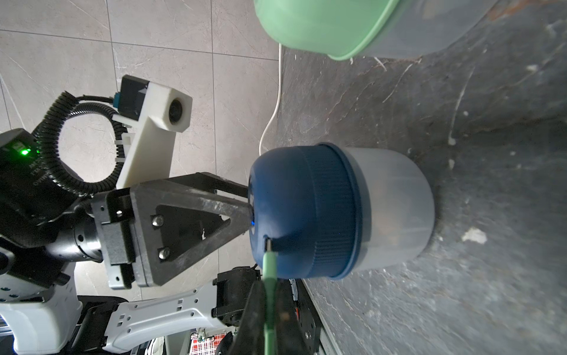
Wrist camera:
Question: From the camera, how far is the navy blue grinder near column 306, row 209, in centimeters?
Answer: 10.6 centimeters

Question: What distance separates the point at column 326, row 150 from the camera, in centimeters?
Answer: 12.8 centimeters

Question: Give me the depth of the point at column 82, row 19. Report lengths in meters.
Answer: 0.489 meters

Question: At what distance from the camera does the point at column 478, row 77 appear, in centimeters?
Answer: 10.3 centimeters

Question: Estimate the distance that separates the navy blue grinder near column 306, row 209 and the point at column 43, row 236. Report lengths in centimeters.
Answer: 20.6 centimeters

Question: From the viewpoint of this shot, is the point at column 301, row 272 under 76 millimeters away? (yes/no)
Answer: no

